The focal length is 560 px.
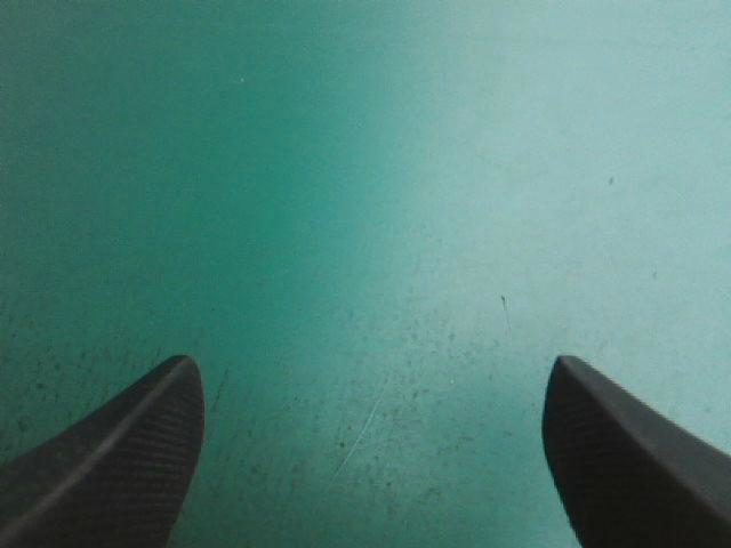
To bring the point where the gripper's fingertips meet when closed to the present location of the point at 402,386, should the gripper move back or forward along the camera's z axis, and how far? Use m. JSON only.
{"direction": "forward", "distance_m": 0.187}

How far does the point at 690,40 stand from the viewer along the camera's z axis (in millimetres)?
329

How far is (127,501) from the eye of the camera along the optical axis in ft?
0.29

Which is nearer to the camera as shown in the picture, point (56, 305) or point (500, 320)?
point (500, 320)

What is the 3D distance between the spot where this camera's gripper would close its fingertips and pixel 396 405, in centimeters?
19.3

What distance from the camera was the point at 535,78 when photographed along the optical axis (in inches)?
13.54

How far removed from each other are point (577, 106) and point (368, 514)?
25.6 cm

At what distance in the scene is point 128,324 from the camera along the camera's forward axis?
35.6cm

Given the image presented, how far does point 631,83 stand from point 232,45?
263mm

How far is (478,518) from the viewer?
28.4 cm

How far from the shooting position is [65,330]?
0.36m

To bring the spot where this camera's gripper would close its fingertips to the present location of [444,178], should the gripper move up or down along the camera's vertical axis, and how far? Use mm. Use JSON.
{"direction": "up", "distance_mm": 73}

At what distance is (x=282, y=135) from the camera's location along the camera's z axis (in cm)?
37.1

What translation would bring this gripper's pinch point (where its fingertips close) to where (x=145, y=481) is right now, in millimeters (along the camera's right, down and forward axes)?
(-38, 7, -27)

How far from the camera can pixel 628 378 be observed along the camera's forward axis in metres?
0.29

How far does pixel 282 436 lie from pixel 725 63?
0.33 m

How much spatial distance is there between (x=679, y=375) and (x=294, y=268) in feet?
0.70

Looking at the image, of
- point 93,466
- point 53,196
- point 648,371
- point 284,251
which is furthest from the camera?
point 53,196

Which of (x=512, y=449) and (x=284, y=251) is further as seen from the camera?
(x=284, y=251)

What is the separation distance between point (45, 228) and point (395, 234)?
0.24 metres

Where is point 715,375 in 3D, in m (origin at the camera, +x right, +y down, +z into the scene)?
(0.171, 0.062, 0.278)

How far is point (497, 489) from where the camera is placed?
0.936ft

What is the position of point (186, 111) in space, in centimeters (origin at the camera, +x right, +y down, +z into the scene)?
(-12.3, -9.5, 39.4)

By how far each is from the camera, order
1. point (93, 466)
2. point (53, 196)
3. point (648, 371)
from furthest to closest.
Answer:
point (53, 196) → point (648, 371) → point (93, 466)

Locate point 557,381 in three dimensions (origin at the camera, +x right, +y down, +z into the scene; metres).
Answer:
(0.039, 0.027, 0.113)

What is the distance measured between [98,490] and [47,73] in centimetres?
44.1
